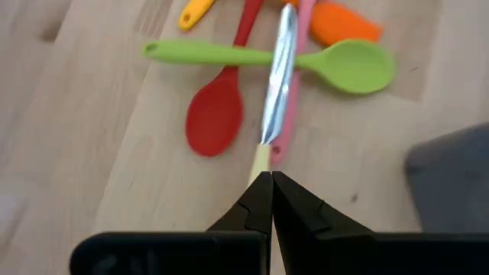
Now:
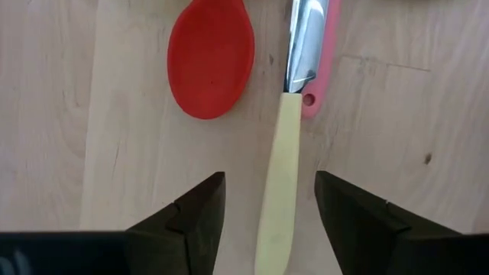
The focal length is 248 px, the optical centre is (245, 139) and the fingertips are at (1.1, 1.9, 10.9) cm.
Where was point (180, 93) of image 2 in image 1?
[191, 138]
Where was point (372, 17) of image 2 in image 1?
[318, 102]
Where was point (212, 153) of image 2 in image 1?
[207, 180]
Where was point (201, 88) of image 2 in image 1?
[206, 135]
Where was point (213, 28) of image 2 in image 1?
[218, 101]
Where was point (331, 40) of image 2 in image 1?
[292, 114]
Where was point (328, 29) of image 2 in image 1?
[289, 105]
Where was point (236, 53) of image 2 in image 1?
[231, 117]
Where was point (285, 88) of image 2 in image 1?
[260, 140]
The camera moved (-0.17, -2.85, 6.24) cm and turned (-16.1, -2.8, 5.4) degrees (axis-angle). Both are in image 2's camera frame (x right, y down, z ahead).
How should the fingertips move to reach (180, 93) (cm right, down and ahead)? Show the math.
In image 1: (191, 138)
Lens distortion: small
With the camera's turn undone = (191, 138) rotated by (16.1, 2.8, -5.4) degrees = (199, 72)
Disparity in y = 72 - 93 = -21 px
Pixels from centre = 72 - 139 = -67 px
Depth = (focal length * move down - pixels from centre * move ahead) / disparity = (248 * (-2.85) - (-67) * 6.24) / (-21) = (-706.8 - (-418.08)) / (-21) = -288.72 / (-21) = 13.7 cm
Right of the camera = (x - centre x) * depth / focal length = (180 - 245) * 13.7 / 248 = -3.6 cm
Down from the camera = (y - centre y) * depth / focal length = (93 - 139) * 13.7 / 248 = -2.5 cm
From the fingertips = (right, down, depth) - fingertips = (-3.6, -2.5, 13.7) - (1.1, 1.9, 10.9) = (-4.7, -4.4, 2.8) cm
Between the fingers? no
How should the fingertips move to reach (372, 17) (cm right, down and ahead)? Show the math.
In image 1: (318, 102)
Lens distortion: small
With the camera's turn undone = (318, 102) rotated by (16.1, 2.8, -5.4) degrees = (331, 16)
Disparity in x = 331 - 372 = -41 px
Pixels from centre = 331 - 245 = 86 px
Depth = (focal length * move right - pixels from centre * move ahead) / disparity = (248 * (-0.17) - 86 * 6.24) / (-41) = (-42.16 - 536.64) / (-41) = -578.8 / (-41) = 14.1 cm
Right of the camera = (x - centre x) * depth / focal length = (372 - 245) * 14.1 / 248 = 7.2 cm
Down from the camera = (y - centre y) * depth / focal length = (17 - 139) * 14.1 / 248 = -6.9 cm
From the fingertips = (right, down, depth) - fingertips = (7.2, -6.9, 14.1) - (1.1, 1.9, 10.9) = (6.1, -8.8, 3.2) cm
Between the fingers? no
